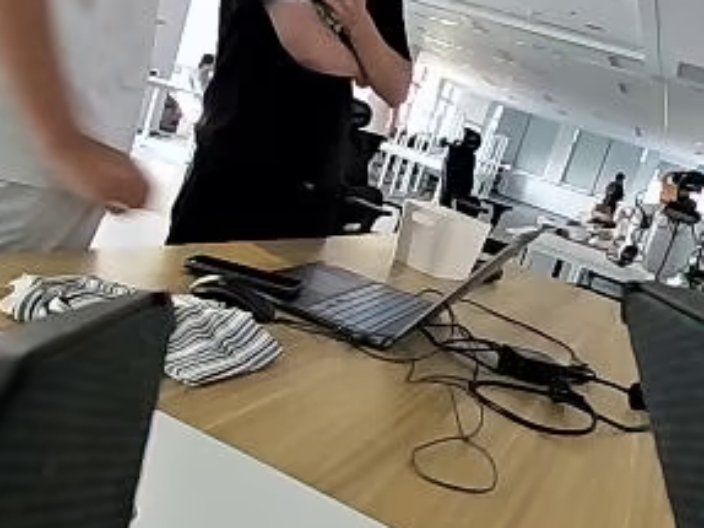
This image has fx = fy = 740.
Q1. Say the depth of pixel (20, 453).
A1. 2.7in.

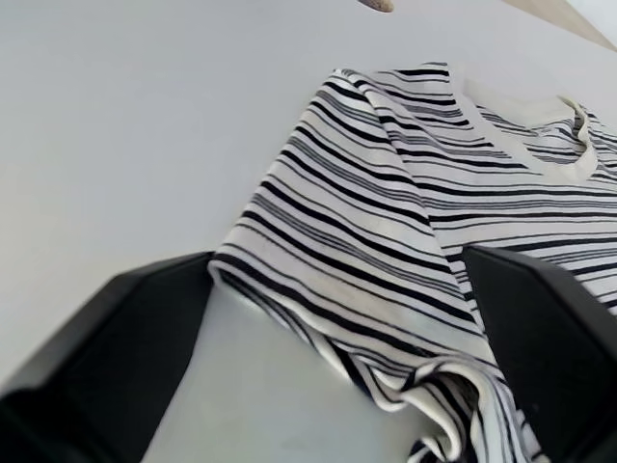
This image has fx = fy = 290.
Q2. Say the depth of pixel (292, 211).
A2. 4.8in.

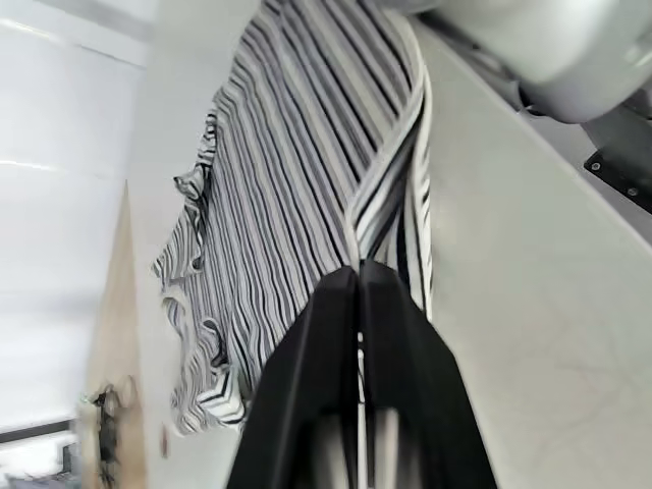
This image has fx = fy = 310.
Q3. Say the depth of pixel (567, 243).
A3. 4.7in.

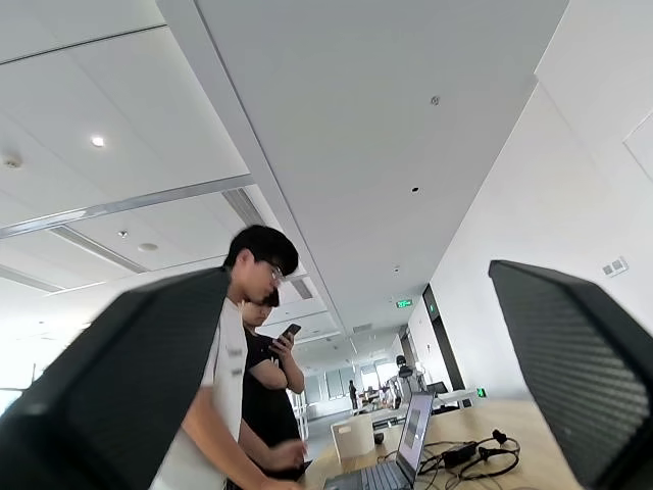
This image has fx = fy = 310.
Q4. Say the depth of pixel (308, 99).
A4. 50.4in.

